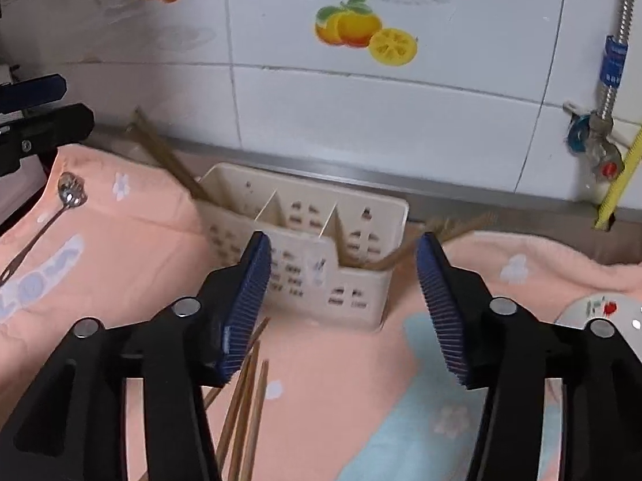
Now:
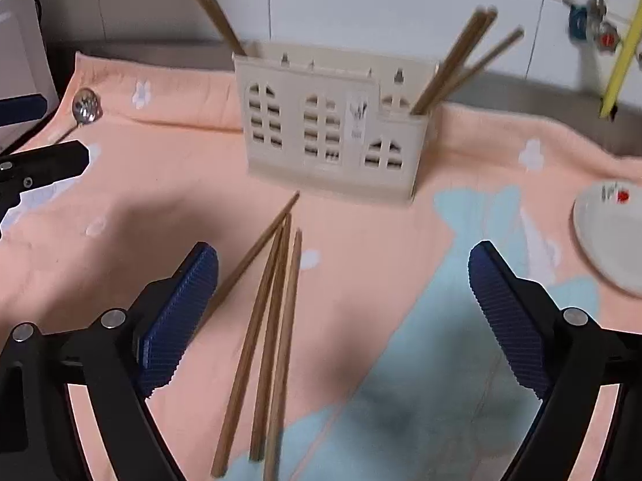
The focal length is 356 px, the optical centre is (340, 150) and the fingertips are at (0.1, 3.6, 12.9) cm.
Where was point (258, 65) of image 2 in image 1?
[214, 211]
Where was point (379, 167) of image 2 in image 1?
[343, 306]
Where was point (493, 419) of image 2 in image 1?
out of view
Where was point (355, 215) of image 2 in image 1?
[321, 344]
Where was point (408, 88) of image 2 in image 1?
[377, 225]
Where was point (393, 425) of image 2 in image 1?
out of view
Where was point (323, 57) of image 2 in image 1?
[287, 189]
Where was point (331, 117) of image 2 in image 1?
[290, 266]
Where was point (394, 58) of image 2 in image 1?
[364, 191]
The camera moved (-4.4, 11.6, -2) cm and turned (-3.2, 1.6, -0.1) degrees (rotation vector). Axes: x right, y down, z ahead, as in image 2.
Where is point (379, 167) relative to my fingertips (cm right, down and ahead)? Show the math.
In image 1: (343, 306)
Lens distortion: too large to triangulate
Estimated depth: about 34.8 cm
Right of the camera = (x - centre x) * depth / focal length = (379 - 340) * 34.8 / 356 = 3.8 cm
Down from the camera = (y - centre y) * depth / focal length = (167 - 150) * 34.8 / 356 = 1.7 cm
Offset = (right, down, depth) - fingertips = (3.8, 1.7, 34.8) - (0.1, 3.6, 12.9) = (3.7, -1.9, 21.9) cm
Would the fingertips close on that exact spot? no
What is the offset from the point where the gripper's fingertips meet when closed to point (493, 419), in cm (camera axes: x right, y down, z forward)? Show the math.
In image 1: out of view, so can't triangulate
Estimated depth: about 18.2 cm
Right of the camera: about 10.9 cm
Down from the camera: about 19.1 cm
Offset = (right, down, depth) - fingertips = (10.9, 19.1, 18.2) - (0.1, 3.6, 12.9) = (10.8, 15.5, 5.3) cm
Would the fingertips close on that exact spot? no
